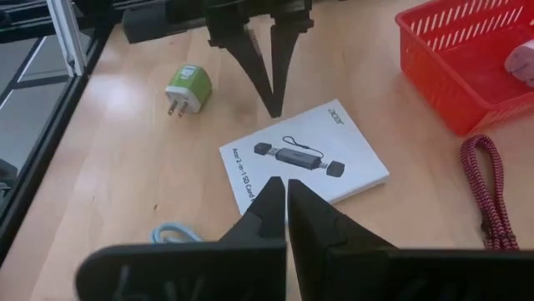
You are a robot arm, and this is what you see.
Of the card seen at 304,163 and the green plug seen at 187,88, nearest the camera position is the card.
